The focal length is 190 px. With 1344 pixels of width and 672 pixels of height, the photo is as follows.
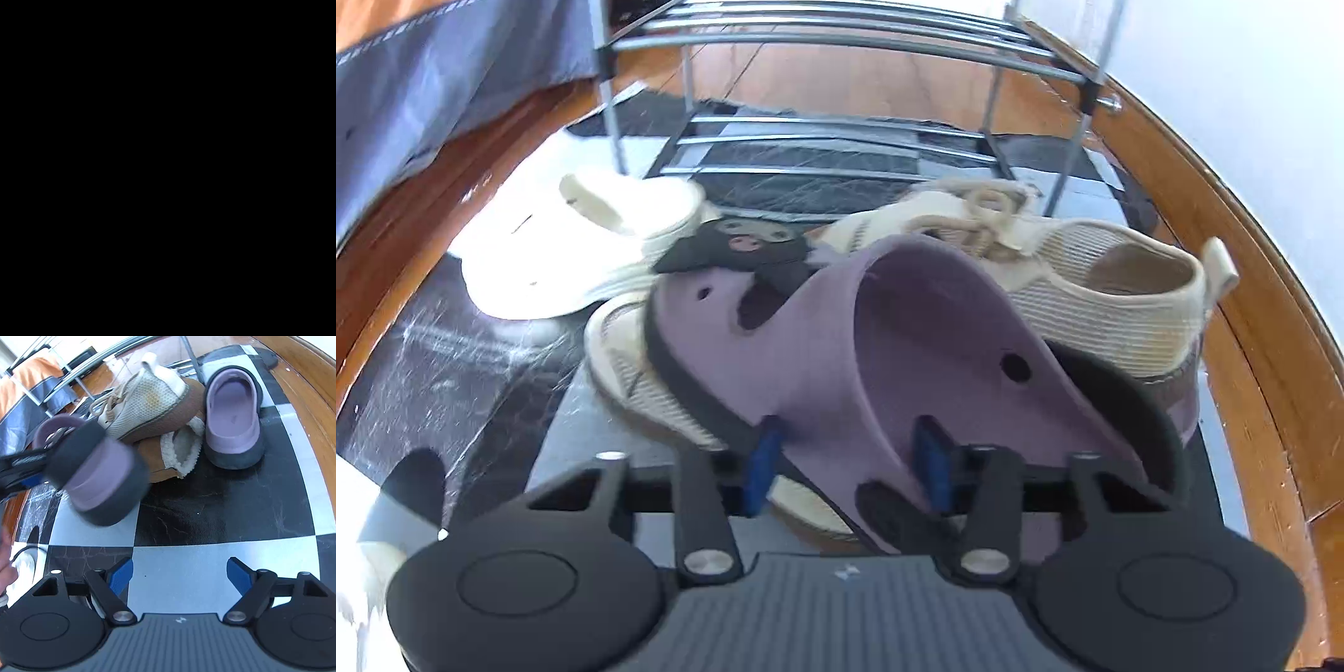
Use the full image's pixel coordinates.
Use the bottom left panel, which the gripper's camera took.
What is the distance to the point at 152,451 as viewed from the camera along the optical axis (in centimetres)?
28.5

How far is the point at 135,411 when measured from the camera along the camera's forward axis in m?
0.222

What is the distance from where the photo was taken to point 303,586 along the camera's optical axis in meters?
0.062

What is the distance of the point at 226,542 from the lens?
25.1 centimetres

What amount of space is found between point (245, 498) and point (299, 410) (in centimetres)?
23.8

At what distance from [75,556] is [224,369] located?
460mm

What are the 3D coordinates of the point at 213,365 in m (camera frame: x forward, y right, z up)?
(0.452, 0.128, 0.420)

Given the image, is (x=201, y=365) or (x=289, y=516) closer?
(x=289, y=516)

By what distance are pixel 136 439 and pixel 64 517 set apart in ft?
0.979

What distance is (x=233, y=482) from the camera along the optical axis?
0.285m

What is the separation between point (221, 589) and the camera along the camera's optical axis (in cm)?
22.5

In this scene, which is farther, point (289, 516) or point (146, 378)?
point (289, 516)

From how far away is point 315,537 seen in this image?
0.652ft

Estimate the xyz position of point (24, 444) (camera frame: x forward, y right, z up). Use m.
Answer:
(0.588, -0.584, 0.248)

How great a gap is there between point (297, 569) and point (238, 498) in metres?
0.134

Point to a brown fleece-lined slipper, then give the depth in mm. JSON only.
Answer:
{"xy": [176, 452], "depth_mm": 275}

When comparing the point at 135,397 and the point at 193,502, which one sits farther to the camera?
the point at 193,502

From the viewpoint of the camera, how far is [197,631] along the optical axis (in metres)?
0.047

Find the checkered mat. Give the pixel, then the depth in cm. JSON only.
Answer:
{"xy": [205, 504], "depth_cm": 29.0}
